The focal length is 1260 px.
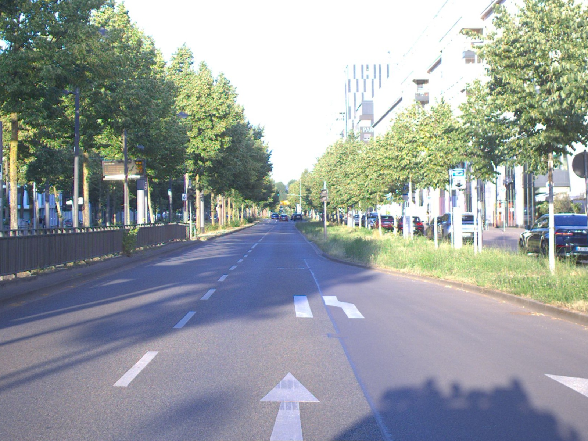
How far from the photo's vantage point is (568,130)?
26.7 m

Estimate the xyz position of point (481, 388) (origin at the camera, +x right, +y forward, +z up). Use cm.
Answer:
(174, 1175, -155)

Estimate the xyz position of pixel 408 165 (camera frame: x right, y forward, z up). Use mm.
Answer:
(5193, 57170, 2490)

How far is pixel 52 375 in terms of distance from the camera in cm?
1217

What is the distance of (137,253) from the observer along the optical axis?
4119cm

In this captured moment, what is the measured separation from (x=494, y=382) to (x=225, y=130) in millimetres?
63489

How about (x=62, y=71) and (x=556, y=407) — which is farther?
(x=62, y=71)

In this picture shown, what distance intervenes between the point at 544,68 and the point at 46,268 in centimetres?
1146

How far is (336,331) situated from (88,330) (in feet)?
11.1

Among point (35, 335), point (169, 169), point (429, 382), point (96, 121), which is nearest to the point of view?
point (429, 382)

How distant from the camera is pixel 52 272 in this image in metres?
27.1

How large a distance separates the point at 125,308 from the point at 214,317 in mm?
2176

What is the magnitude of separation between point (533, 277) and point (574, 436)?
1944cm

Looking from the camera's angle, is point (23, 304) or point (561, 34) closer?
point (23, 304)

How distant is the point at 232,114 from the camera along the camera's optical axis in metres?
74.6

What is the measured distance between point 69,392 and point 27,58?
16402 mm

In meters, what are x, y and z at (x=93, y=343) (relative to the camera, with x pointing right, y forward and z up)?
(-2.45, 15.37, -1.49)

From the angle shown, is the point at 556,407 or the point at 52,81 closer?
the point at 556,407

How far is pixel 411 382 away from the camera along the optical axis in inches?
474

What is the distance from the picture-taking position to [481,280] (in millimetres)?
27140

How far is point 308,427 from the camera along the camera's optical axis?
9358 millimetres

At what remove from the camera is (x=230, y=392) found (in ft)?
36.7

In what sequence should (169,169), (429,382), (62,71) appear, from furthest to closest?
1. (169,169)
2. (62,71)
3. (429,382)
